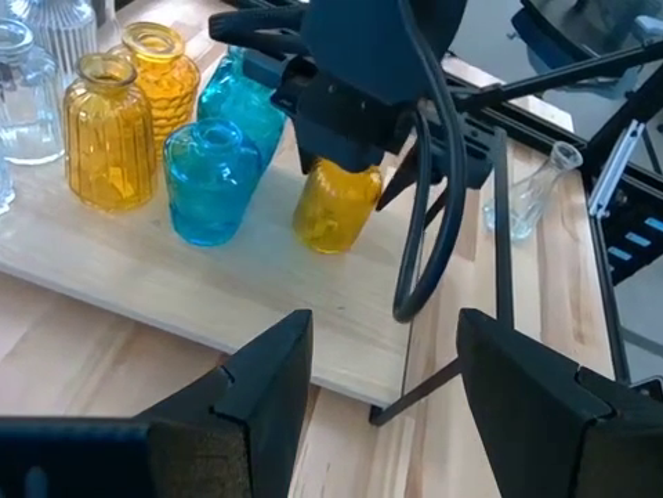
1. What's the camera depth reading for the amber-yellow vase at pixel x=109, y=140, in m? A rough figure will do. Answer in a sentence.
The camera is 0.31 metres from the amber-yellow vase at pixel x=109, y=140.
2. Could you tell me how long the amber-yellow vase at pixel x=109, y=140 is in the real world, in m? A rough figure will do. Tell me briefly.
close to 0.11 metres
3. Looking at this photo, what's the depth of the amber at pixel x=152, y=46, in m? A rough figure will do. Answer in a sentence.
It's roughly 0.34 metres from the lens.
